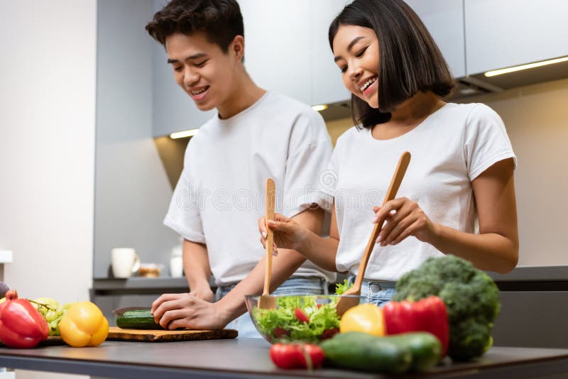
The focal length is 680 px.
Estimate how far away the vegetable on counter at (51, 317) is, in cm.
137.2
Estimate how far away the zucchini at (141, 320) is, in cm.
147.5
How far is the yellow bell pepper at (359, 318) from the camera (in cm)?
88.7
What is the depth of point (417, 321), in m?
0.817
